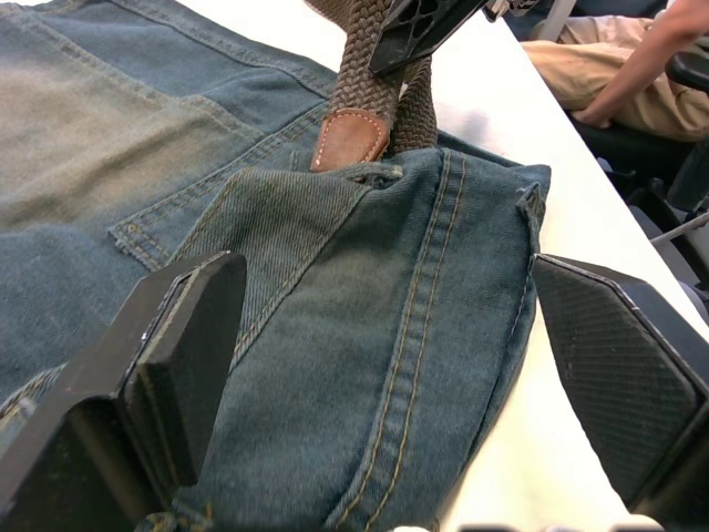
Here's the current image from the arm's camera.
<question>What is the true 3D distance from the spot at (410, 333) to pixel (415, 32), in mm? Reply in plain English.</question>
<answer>Roughly 129 millimetres.</answer>
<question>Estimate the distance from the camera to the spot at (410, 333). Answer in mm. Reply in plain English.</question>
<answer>It's about 163 millimetres away.</answer>
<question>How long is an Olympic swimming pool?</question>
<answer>An Olympic swimming pool is 50 metres long.</answer>
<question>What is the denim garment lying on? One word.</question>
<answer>Table</answer>
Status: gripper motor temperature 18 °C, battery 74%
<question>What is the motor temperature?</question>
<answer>18 °C</answer>
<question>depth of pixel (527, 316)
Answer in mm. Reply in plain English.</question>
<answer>Depth: 176 millimetres.</answer>
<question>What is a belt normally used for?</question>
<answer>Holding up trousers</answer>
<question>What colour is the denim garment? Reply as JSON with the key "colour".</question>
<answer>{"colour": "blue"}</answer>
